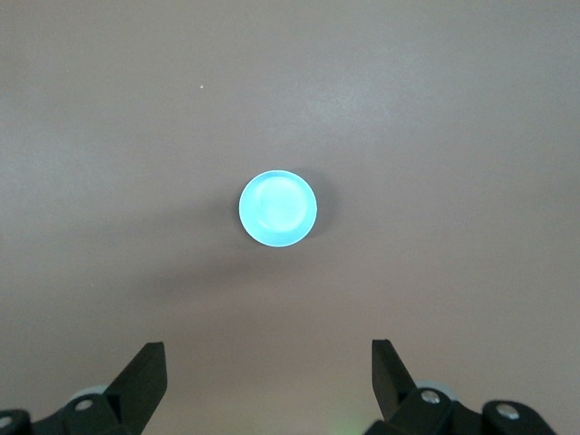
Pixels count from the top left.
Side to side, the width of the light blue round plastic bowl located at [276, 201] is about 12.6 cm.
